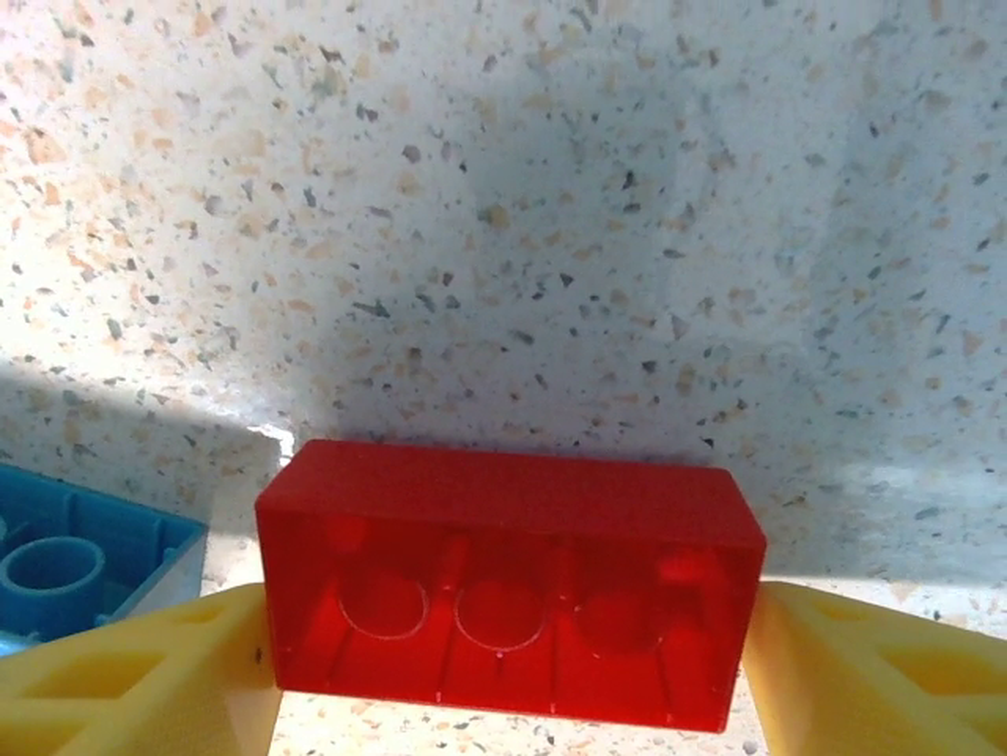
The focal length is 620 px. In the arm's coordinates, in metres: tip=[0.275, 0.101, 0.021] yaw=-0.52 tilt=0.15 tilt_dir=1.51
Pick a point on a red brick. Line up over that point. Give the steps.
Red brick: pixel (505, 552)
Spot straight below the gripper: (514, 613)
Error right in the image ≈ -0.001 m
Error up in the image ≈ 0.016 m
Image right, in the arm's axes = (cos(yaw), sin(yaw)) = (cos(-0.52), sin(-0.52)) = (0.868, -0.497)
Image up, in the arm's axes = (-sin(yaw), cos(yaw)) = (0.497, 0.868)
Move = error right * image right + error up * image up = -0.001 * (0.868, -0.497) + 0.016 * (0.497, 0.868) = (0.007, 0.014) m
Target = tip + move = (0.275, 0.101) + (0.007, 0.014) = (0.282, 0.115) m
Distance to move = sqrt(0.007^2 + 0.014^2) = 0.016 m
Lined up to begin with (within 0.02 m)? 0.016 < 0.02, so yes
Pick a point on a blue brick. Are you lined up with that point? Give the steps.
Blue brick: pixel (63, 559)
Spot straight below the gripper: (514, 613)
Error right in the image ≈ -0.076 m
Error up in the image ≈ 0.004 m
Image right, in the arm's axes = (cos(yaw), sin(yaw)) = (cos(-0.52), sin(-0.52)) = (0.868, -0.497)
Image up, in the arm's axes = (-sin(yaw), cos(yaw)) = (0.497, 0.868)
Move = error right * image right + error up * image up = -0.076 * (0.868, -0.497) + 0.004 * (0.497, 0.868) = (-0.064, 0.041) m
Target = tip + move = (0.275, 0.101) + (-0.064, 0.041) = (0.211, 0.142) m
Distance to move = sqrt((-0.064)^2 + 0.041^2) = 0.076 m
Lined up (within 0.02 m)? 0.076 >= 0.02, so no
